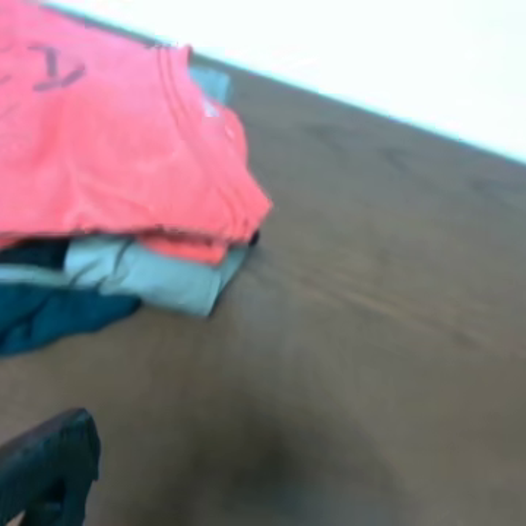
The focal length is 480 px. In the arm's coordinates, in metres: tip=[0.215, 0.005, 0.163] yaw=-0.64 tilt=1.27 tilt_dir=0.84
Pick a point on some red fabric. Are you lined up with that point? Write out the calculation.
Red fabric: pixel (41, 129)
Spot straight below the gripper: below the picture
Error right in the picture ≈ -0.136 m
Error up in the picture ≈ 0.187 m
Picture right, in the arm's axes = (cos(yaw), sin(yaw)) = (cos(-0.64), sin(-0.64)) = (0.802, -0.597)
Picture up, in the arm's axes = (-sin(yaw), cos(yaw)) = (0.597, 0.802)
Move = error right * picture right + error up * picture up = -0.136 * (0.802, -0.597) + 0.187 * (0.597, 0.802) = (0.003, 0.231) m
Goal = tip + move = (0.215, 0.005) + (0.003, 0.231) = (0.218, 0.236) m
Length of the move = sqrt(0.003^2 + 0.231^2) = 0.231 m
Lined up (within 0.02 m)? 0.231 >= 0.02, so no
